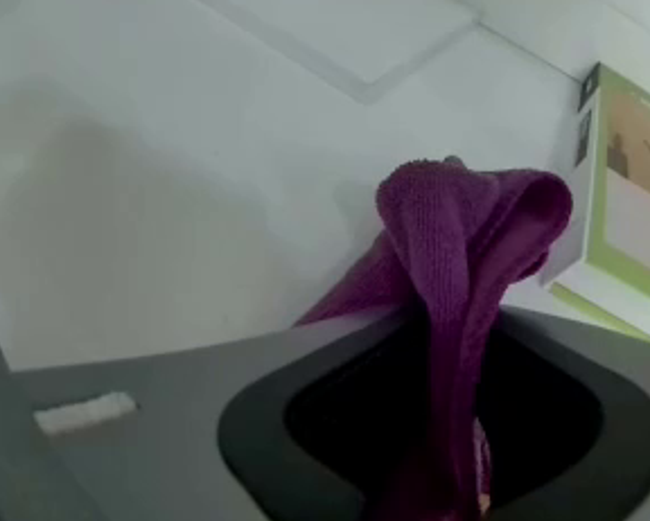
distance camera to the cloth at (x=457, y=237) (millimetres)	96
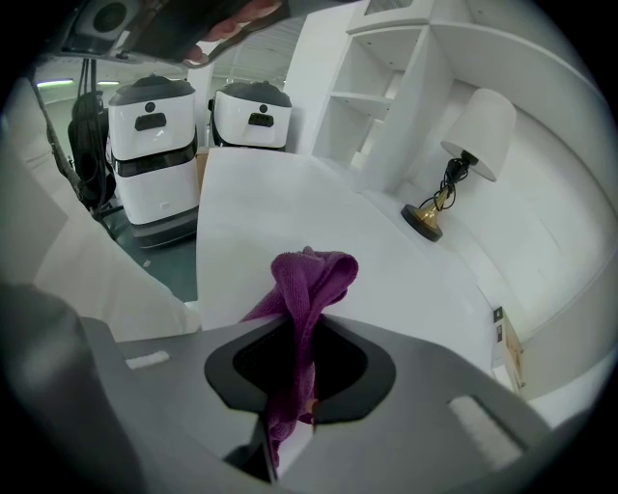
distance camera to the cloth at (x=309, y=281) (millimetres)	101
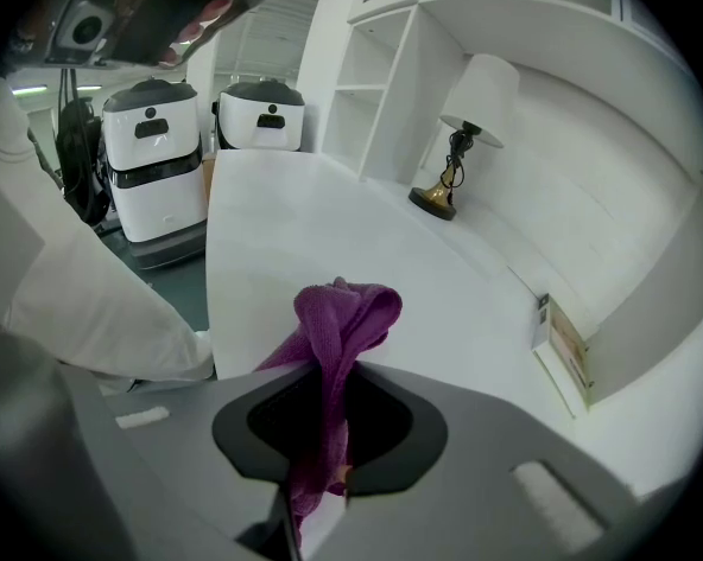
distance camera to the bunched purple cloth at (x=343, y=318) (millimetres)	103
